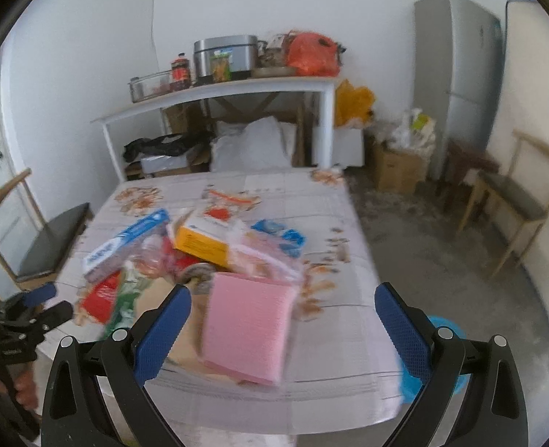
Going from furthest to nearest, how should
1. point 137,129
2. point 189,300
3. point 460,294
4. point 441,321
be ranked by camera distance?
1. point 137,129
2. point 460,294
3. point 441,321
4. point 189,300

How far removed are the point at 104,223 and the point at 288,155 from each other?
116.4 centimetres

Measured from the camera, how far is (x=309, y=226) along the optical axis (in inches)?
16.29

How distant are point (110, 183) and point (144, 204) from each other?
133.7cm

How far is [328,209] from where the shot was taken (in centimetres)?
45.4

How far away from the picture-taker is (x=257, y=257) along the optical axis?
0.897 ft

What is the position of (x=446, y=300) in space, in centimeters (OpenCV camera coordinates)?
(72.8, 32.6, 71.0)

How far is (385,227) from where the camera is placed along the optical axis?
43.41 inches

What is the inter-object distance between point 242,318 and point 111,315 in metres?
0.169

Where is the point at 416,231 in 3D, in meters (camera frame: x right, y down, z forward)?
(0.779, 0.043, 1.060)

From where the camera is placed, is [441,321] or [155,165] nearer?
[441,321]

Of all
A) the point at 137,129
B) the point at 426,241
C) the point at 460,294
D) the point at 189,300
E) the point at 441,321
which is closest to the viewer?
the point at 189,300

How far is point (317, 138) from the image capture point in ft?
5.112

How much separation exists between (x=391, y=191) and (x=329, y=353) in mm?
1410

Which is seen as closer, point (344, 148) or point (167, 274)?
point (167, 274)

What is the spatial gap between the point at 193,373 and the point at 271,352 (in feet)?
0.356

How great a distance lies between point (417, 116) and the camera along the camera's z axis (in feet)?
4.653

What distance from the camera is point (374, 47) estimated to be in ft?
4.425

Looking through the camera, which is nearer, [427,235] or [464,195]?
[427,235]

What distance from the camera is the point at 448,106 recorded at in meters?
1.072

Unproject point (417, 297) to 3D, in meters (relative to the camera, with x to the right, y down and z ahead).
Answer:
(0.587, 0.304, 0.755)

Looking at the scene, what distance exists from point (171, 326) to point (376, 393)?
0.234m

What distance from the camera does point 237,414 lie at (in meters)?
0.175
